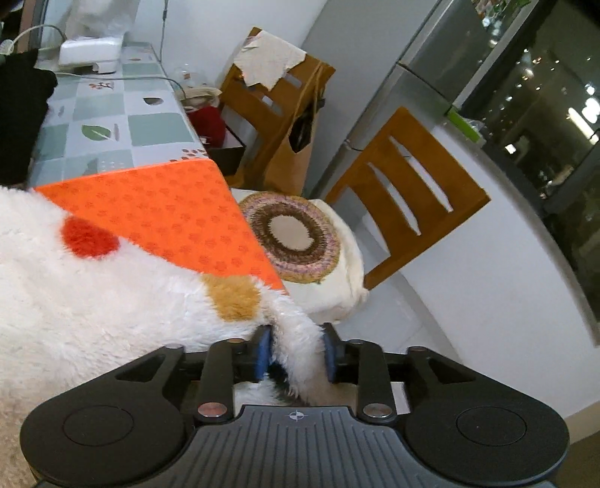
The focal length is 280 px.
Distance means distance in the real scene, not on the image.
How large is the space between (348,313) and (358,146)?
63.0 cm

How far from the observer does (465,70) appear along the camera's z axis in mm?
877

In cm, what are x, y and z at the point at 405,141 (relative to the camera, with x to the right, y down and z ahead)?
(33.5, -36.9, 76.8)

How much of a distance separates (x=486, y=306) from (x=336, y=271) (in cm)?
101.4

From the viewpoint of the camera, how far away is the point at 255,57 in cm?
81.7

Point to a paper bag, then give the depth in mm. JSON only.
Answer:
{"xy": [287, 170], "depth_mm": 824}

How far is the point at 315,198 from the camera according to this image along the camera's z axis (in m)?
1.19

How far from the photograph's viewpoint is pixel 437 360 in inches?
3.06

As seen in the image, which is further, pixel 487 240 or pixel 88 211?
pixel 487 240

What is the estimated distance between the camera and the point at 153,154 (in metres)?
0.32

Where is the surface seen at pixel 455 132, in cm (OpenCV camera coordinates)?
(80.4, -65.1, 115.6)

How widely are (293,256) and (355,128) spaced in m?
0.57

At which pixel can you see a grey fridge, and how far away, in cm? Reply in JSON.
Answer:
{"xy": [423, 75], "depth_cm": 80.0}

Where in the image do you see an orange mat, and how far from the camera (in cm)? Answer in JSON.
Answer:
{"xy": [168, 210], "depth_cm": 28.3}

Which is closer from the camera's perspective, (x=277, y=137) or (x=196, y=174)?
(x=196, y=174)

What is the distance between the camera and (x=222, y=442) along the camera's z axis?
0.05 meters

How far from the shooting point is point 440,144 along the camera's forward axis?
2.250 ft

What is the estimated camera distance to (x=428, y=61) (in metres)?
0.74

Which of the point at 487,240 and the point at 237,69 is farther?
the point at 487,240

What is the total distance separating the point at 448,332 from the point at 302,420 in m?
1.73

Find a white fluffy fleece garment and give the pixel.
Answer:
(113,300)

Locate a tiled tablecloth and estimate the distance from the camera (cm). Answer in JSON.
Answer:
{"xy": [113, 123], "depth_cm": 32.6}

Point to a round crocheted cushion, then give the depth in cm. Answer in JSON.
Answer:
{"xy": [296, 240], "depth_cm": 84.4}
